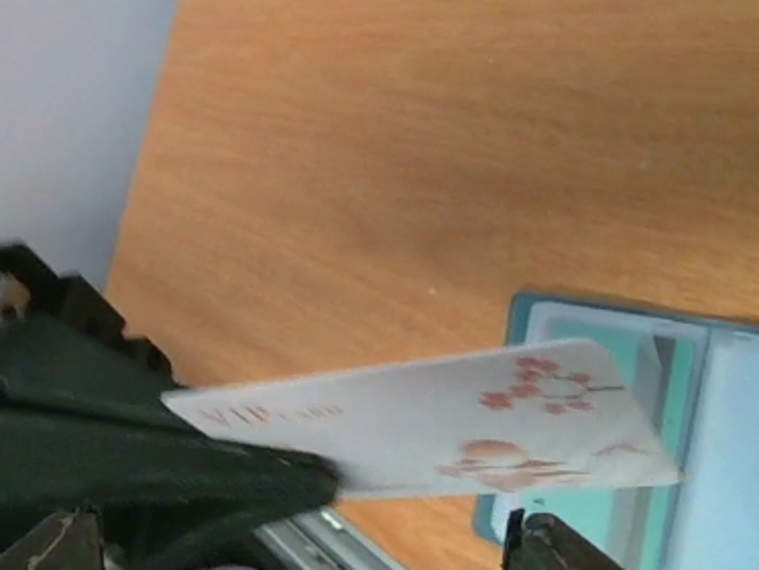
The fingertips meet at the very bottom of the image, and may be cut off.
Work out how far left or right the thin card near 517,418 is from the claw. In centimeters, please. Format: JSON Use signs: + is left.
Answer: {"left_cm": -3.6}
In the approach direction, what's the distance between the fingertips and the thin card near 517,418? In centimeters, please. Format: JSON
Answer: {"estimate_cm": 3.8}
